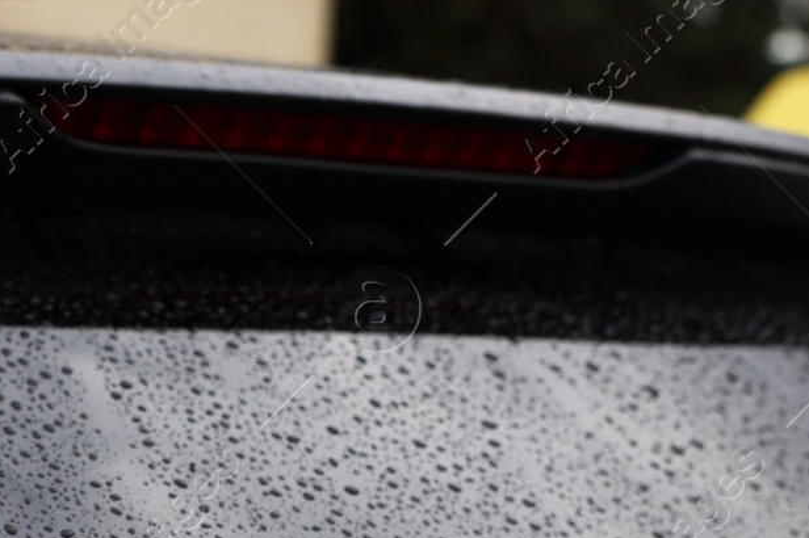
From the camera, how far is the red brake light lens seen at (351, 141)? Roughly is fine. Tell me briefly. Estimated at 1.3 meters.
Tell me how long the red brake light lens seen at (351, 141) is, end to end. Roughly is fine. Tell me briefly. Estimated 0.3 meters.
